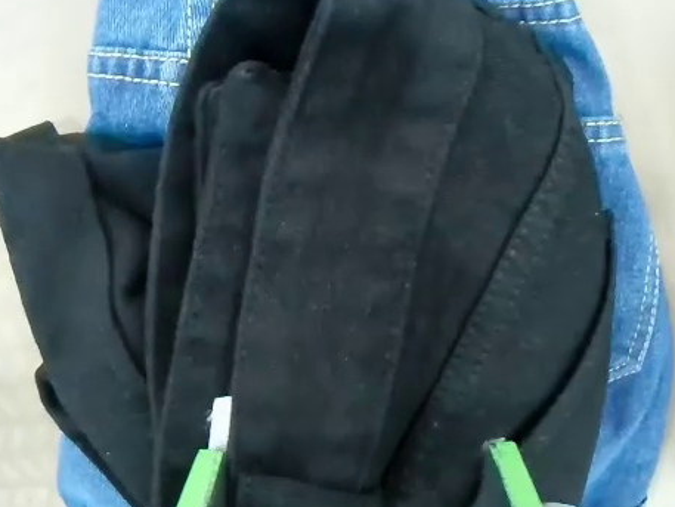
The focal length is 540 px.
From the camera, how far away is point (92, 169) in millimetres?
144

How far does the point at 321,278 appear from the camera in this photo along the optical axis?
123 mm

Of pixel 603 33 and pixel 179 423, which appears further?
pixel 603 33

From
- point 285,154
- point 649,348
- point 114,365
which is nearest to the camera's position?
point 285,154

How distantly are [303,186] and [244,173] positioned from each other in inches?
0.62

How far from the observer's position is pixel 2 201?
13.4 cm

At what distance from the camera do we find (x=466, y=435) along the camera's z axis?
14.8 centimetres

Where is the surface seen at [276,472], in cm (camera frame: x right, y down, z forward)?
(-1.6, 5.5, 12.8)

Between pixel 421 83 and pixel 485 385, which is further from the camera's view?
pixel 485 385

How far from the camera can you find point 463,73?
0.396ft

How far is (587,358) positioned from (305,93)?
0.383 feet

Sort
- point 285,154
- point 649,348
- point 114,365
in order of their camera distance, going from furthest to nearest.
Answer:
point 649,348 → point 114,365 → point 285,154

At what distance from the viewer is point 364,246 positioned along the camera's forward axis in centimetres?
12.4

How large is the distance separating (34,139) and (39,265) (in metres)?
0.04

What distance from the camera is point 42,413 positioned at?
0.22 metres

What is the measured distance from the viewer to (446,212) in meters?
0.13

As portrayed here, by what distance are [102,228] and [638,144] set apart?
0.22m

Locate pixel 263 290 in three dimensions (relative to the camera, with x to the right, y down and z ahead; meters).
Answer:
(-0.017, 0.008, 0.121)

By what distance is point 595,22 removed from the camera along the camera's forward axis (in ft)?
0.68

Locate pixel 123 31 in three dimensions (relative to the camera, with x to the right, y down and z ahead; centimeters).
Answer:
(-7.0, -7.3, 15.6)

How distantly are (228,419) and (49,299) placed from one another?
63 millimetres

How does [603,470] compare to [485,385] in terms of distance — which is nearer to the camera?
[485,385]

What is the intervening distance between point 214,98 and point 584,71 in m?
0.13
